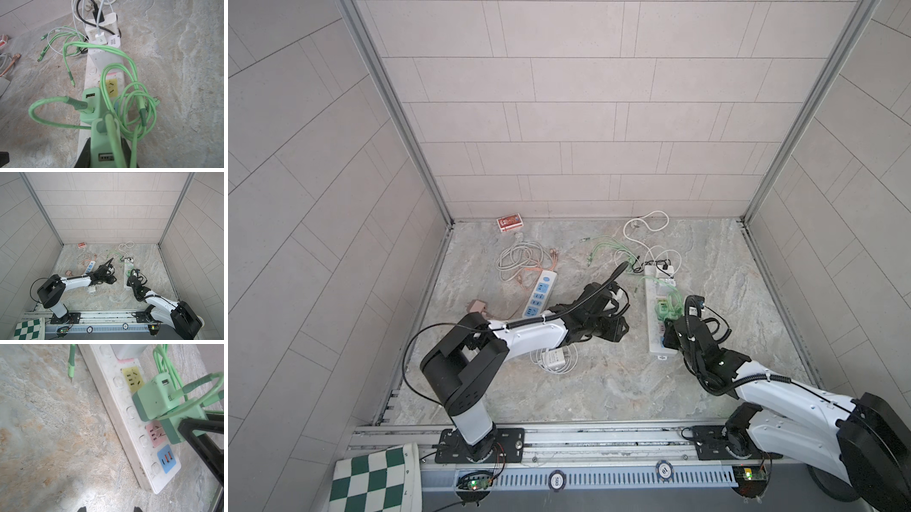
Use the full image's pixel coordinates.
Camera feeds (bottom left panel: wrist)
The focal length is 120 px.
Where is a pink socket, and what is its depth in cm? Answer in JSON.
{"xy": [153, 434], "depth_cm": 18.6}
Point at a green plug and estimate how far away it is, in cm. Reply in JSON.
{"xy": [174, 424], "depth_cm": 15.3}
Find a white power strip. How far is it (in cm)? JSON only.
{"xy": [129, 434], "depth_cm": 16.4}
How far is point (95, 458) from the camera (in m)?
0.168
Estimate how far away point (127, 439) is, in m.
0.172
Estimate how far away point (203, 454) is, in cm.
13.8
